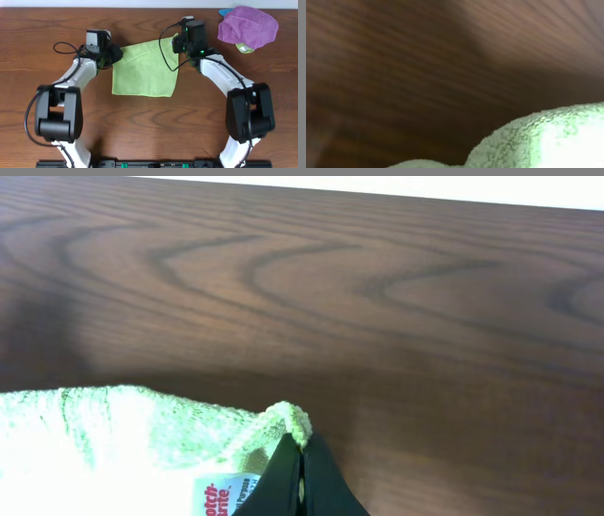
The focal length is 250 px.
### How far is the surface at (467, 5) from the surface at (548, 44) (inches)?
3.5 in

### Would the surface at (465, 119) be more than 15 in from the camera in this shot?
no

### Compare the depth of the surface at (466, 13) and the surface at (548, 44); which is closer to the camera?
the surface at (466, 13)

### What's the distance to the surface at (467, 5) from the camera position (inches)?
7.2 in

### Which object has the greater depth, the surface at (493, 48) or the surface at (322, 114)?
the surface at (493, 48)

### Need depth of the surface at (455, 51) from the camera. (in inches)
6.9 in

